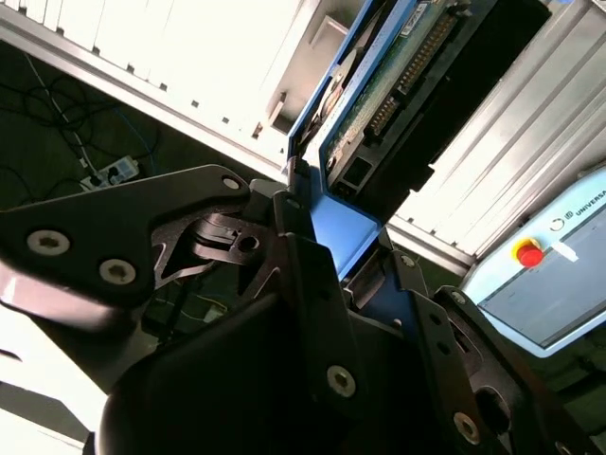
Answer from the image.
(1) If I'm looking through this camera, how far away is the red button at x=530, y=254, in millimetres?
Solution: ~481 millimetres.
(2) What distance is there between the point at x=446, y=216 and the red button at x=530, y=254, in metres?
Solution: ~0.114 metres.
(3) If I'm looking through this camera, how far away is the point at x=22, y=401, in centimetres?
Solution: ~30.9 centimetres.
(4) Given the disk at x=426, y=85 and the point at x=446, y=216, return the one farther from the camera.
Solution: The point at x=446, y=216.
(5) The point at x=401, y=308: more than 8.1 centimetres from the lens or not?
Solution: Yep.
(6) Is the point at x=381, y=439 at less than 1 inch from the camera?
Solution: Nope.
